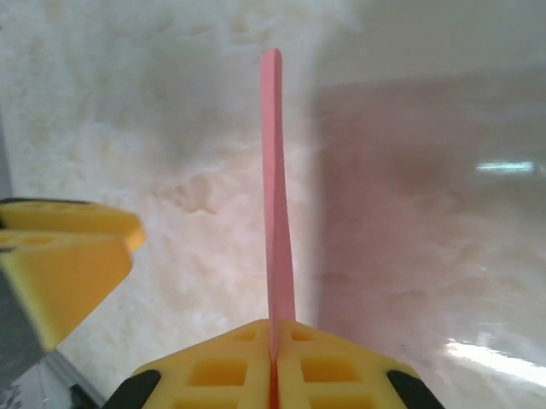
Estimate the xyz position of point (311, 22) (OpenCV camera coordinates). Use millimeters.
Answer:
(18, -86, 154)

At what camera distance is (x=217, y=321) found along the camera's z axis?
9.33 inches

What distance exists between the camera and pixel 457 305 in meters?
0.132

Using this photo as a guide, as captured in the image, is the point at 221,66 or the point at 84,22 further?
the point at 84,22

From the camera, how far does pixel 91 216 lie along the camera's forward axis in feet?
0.490

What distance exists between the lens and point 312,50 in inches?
6.14

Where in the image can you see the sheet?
(273, 170)

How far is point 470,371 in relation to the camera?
0.133 meters

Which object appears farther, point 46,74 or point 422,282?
point 46,74

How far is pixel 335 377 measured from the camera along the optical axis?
2.79 inches

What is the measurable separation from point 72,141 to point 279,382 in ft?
1.250

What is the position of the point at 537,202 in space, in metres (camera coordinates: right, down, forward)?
(0.089, -0.002, 0.111)

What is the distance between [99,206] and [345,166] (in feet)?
0.390

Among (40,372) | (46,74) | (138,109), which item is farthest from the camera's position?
(40,372)

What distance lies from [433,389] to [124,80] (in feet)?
0.953

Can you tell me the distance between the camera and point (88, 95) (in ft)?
1.028

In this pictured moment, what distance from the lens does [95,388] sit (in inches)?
17.15

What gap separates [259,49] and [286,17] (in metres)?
0.021
